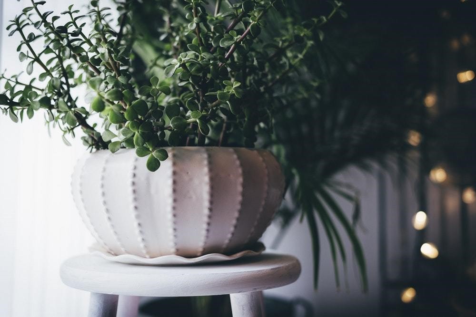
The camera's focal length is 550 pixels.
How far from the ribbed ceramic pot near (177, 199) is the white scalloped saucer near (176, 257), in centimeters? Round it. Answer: 7 centimeters
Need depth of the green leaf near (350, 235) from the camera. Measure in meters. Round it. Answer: 0.91 meters
